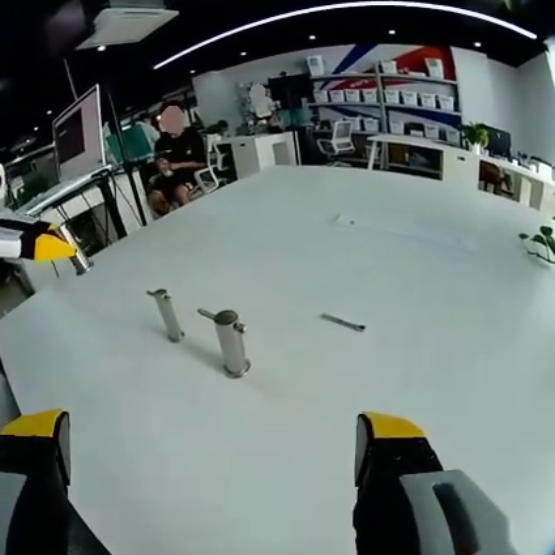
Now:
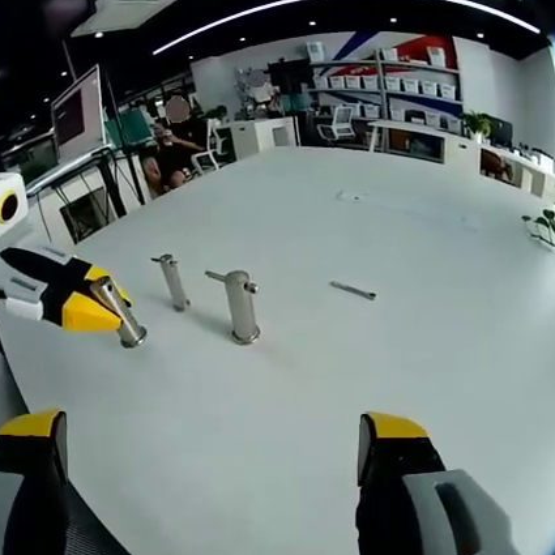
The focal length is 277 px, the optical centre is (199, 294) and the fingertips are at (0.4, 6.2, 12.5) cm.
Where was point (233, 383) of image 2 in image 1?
[223, 415]
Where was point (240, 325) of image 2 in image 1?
[231, 360]
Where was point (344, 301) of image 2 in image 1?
[334, 333]
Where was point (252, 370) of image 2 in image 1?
[243, 403]
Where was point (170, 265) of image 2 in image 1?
[164, 300]
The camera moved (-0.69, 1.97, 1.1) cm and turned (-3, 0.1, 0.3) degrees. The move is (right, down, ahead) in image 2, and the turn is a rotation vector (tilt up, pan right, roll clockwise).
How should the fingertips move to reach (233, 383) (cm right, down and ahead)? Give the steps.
In image 1: (223, 415)
Lens distortion: too large to triangulate
Depth ≈ 20.9 cm
Right of the camera ≈ 2.7 cm
Down from the camera ≈ 7.0 cm
From the fingertips = (right, down, depth) - fingertips = (2.7, 7.0, 20.9) - (0.4, 6.2, 12.5) = (2.3, 0.8, 8.4) cm
Would the fingertips close on that exact spot? no
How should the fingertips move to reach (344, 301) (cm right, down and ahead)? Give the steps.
In image 1: (334, 333)
Lens distortion: too large to triangulate
Depth ≈ 24.9 cm
Right of the camera ≈ 14.4 cm
Down from the camera ≈ 0.7 cm
From the fingertips = (right, down, depth) - fingertips = (14.4, 0.7, 24.9) - (0.4, 6.2, 12.5) = (14.0, -5.5, 12.4) cm
Would the fingertips close on that exact spot? no
